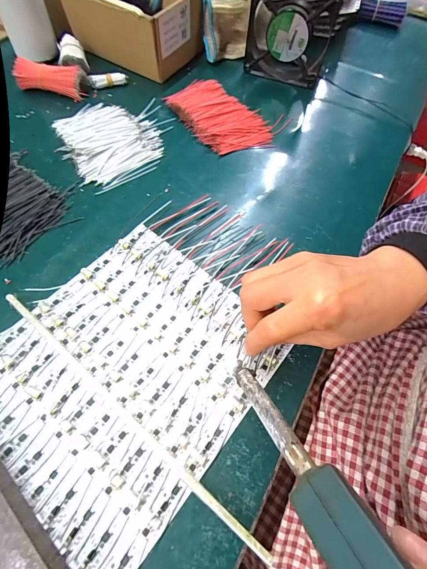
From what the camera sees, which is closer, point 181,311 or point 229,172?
point 181,311

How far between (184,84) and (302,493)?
1.754 ft

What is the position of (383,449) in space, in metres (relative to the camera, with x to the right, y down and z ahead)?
(0.147, 0.141, 0.259)

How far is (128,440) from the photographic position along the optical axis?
0.225m

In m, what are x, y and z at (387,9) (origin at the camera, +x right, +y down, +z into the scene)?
(0.353, -0.556, 0.594)

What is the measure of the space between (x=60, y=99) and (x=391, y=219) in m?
0.467

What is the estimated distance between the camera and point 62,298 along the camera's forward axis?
0.276 meters

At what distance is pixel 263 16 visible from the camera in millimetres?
492

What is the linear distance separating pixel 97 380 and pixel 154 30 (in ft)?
1.481

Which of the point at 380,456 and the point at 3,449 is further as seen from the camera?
the point at 380,456

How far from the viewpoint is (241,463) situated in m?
0.223

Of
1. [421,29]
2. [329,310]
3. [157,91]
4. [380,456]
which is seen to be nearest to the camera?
[329,310]

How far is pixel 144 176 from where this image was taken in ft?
1.198

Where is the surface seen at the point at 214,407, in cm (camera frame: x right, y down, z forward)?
(0.1, 9.7, 23.9)

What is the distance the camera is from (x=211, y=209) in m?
0.340

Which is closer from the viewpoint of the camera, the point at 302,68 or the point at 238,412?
the point at 238,412

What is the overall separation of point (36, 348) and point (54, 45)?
0.481 meters

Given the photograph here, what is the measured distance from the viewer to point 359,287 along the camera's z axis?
0.197 metres

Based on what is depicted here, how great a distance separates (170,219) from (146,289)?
0.089 m

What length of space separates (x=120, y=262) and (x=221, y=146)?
8.21 inches

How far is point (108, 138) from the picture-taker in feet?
1.209

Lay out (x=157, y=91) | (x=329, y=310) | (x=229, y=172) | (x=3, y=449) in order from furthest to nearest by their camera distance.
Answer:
(x=157, y=91) → (x=229, y=172) → (x=3, y=449) → (x=329, y=310)

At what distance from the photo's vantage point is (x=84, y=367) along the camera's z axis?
0.247m
